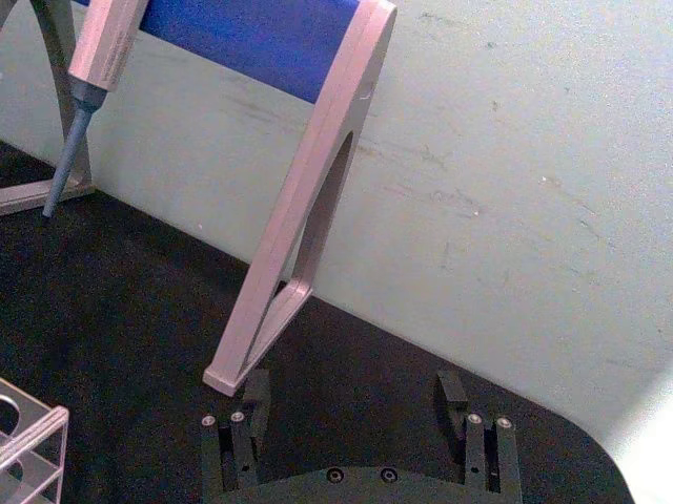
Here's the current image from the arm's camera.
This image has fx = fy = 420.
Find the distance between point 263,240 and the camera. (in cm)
27.7 cm

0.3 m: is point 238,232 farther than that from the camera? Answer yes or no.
yes

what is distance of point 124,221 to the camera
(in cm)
44.8 cm

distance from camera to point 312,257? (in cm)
39.9 cm

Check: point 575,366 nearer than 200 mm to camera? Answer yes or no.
no

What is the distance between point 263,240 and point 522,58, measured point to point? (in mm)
256 mm

